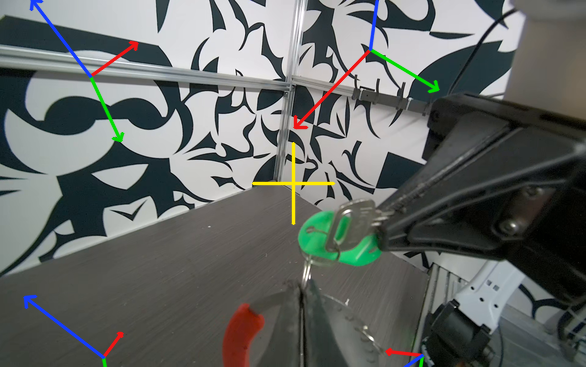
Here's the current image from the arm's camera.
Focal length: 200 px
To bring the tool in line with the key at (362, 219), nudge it right.
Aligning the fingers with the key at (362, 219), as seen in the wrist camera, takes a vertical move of 3.5 centimeters up.
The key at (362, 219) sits 8.4 centimeters from the camera.
